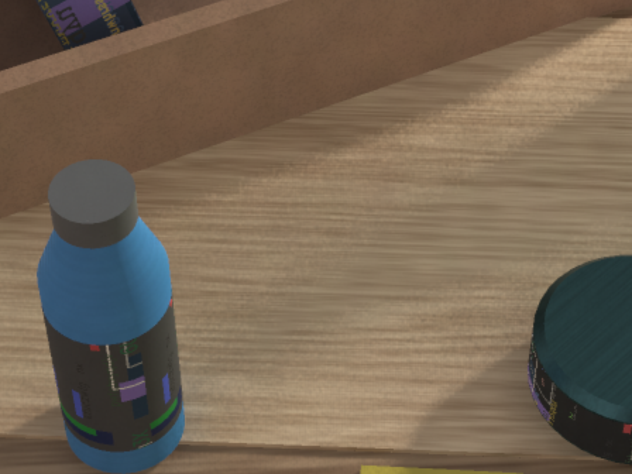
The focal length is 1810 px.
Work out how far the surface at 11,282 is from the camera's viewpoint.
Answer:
~77.5 cm.
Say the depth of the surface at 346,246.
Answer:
~78.7 cm.
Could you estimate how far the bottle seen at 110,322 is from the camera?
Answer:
~64.0 cm.
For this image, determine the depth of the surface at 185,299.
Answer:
~76.8 cm.
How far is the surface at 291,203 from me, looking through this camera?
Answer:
~80.4 cm.
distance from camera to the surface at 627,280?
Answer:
~72.8 cm.
